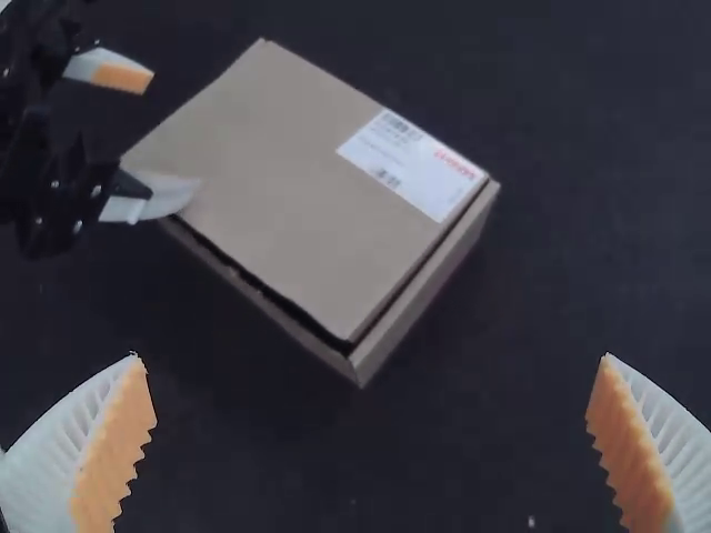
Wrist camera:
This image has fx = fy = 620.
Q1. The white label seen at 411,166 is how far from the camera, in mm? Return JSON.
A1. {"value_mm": 319}

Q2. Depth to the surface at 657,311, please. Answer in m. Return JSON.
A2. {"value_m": 0.389}

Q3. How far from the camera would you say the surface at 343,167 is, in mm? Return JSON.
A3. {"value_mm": 319}

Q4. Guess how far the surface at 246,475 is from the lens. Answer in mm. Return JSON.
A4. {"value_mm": 367}

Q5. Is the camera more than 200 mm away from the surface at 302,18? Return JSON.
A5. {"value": true}

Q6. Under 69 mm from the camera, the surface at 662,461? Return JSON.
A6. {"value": false}

